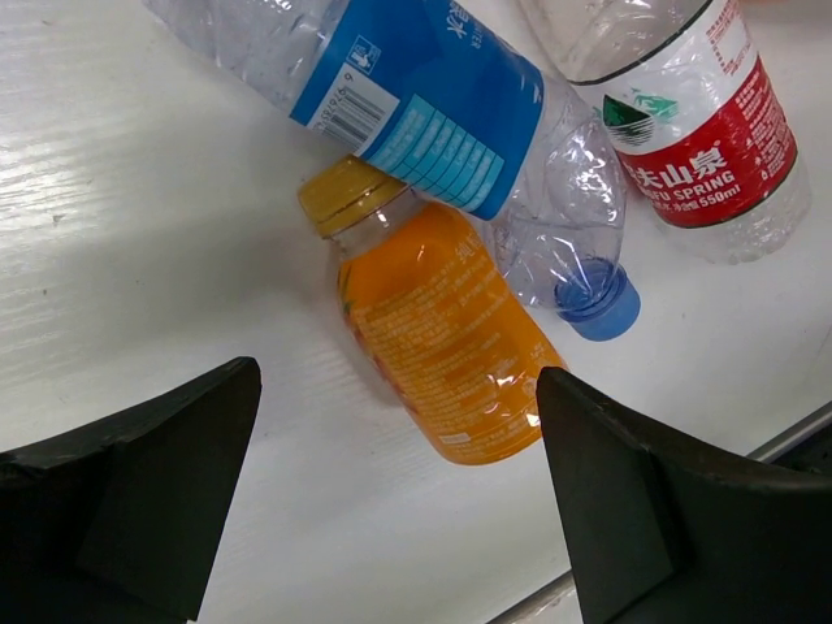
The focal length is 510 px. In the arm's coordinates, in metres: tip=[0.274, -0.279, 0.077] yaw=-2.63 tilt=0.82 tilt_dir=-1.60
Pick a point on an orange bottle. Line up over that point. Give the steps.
Orange bottle: at (436, 330)
Where the gripper would land: (355, 348)
Gap right in the picture: about 0.020 m
Gap up in the picture: about 0.008 m
Picture right, in the arm's axes = (cos(yaw), sin(yaw)) = (cos(-2.63), sin(-2.63)) = (-0.872, -0.490)
Picture up, in the arm's axes = (-sin(yaw), cos(yaw)) = (0.490, -0.872)
Move = gap right * picture right + gap up * picture up = 0.020 * (-0.872, -0.490) + 0.008 * (0.490, -0.872) = (-0.014, -0.017) m
Target = tip + move = (0.274, -0.279) + (-0.014, -0.017) = (0.260, -0.296) m
Distance to move = sqrt((-0.014)^2 + (-0.017)^2) = 0.022 m
Lined up already (within 0.02 m)? 0.022 >= 0.02, so no
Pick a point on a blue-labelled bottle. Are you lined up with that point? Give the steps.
Blue-labelled bottle: at (416, 98)
Where the gripper would land: (355, 348)
Gap right in the picture: about 0.005 m
Gap up in the picture: about 0.075 m
Picture right, in the arm's axes = (cos(yaw), sin(yaw)) = (cos(-2.63), sin(-2.63)) = (-0.872, -0.490)
Picture up, in the arm's axes = (-sin(yaw), cos(yaw)) = (0.490, -0.872)
Move = gap right * picture right + gap up * picture up = 0.005 * (-0.872, -0.490) + 0.075 * (0.490, -0.872) = (0.032, -0.068) m
Target = tip + move = (0.274, -0.279) + (0.032, -0.068) = (0.306, -0.347) m
Distance to move = sqrt(0.032^2 + (-0.068)^2) = 0.075 m
Lined up (within 0.02 m)? 0.075 >= 0.02, so no
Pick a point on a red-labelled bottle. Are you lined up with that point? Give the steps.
Red-labelled bottle: at (684, 124)
Where the gripper would land: (355, 348)
Gap right in the picture: about 0.129 m
Gap up in the picture: about 0.080 m
Picture right, in the arm's axes = (cos(yaw), sin(yaw)) = (cos(-2.63), sin(-2.63)) = (-0.872, -0.490)
Picture up, in the arm's axes = (-sin(yaw), cos(yaw)) = (0.490, -0.872)
Move = gap right * picture right + gap up * picture up = 0.129 * (-0.872, -0.490) + 0.080 * (0.490, -0.872) = (-0.073, -0.133) m
Target = tip + move = (0.274, -0.279) + (-0.073, -0.133) = (0.201, -0.412) m
Distance to move = sqrt((-0.073)^2 + (-0.133)^2) = 0.152 m
Lined up (within 0.02 m)? 0.152 >= 0.02, so no
